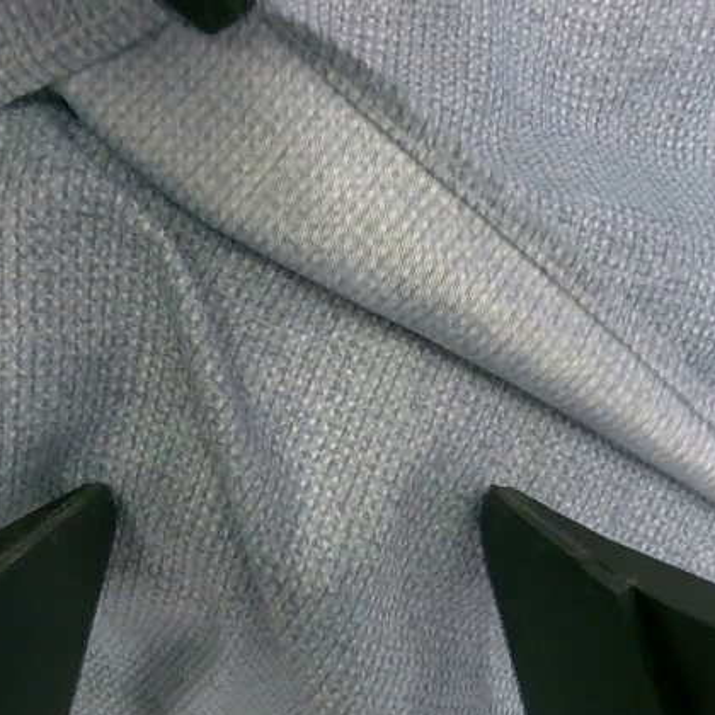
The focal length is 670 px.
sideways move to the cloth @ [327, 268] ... Right 0.5cm.
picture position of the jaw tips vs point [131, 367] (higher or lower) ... Lower.
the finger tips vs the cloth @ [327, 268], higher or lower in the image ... Lower.
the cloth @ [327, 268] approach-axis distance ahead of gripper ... 2.4cm.
